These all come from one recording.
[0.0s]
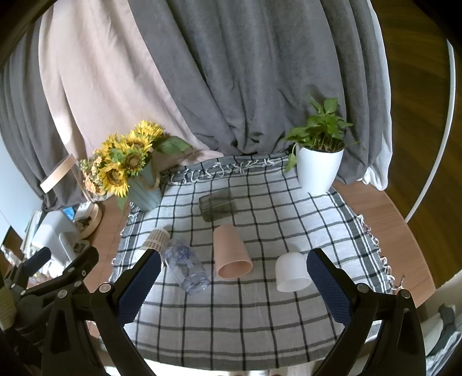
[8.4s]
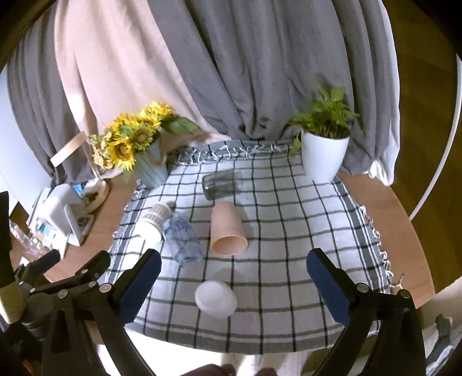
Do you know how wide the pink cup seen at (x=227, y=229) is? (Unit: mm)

Roughly 68 mm

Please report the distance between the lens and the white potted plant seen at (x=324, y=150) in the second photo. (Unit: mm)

Roughly 397 mm

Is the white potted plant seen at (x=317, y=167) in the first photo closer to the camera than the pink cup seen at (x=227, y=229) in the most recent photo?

No

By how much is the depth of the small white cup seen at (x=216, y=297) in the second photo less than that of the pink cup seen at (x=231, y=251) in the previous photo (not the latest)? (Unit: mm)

79 mm

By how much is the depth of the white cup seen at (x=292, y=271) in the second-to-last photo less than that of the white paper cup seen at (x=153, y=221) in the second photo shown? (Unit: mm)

94 mm

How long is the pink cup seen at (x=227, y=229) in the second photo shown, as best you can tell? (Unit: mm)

Roughly 122 mm

